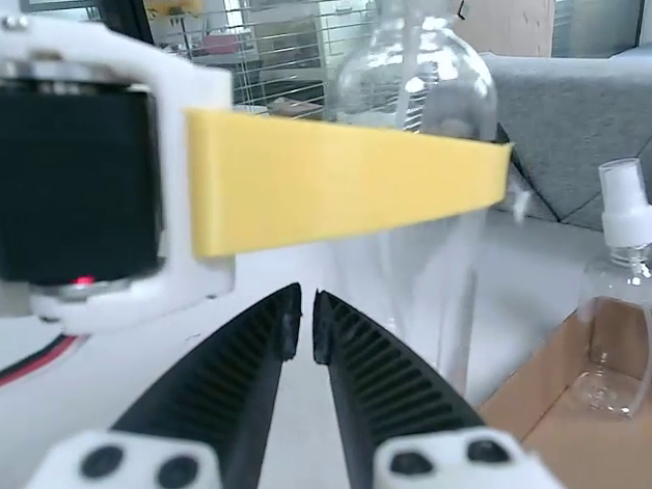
am i right that pixel (602, 39) is further from camera than pixel (365, 428)
Reply YES or NO.
YES
Which is farther from the spot the photo was taken from, pixel (558, 376) or pixel (613, 223)? Answer in a sentence.
Pixel (558, 376) is further away.
For pixel (361, 369) and pixel (501, 417), whose distance to the camera is larger? Answer in a sentence.
Pixel (501, 417) is the more distant one.
In three-dimensional space, how far apart are pixel (602, 39) and pixel (361, 369)? Tell me briefly.
roughly 170.4cm
Estimate depth: pixel (539, 432). Answer in a sentence.
Pixel (539, 432) sits about 26.9cm away.
Give an estimate of the distance between pixel (501, 417) and pixel (613, 223). Tell me briefly.
Close to 11.4cm.
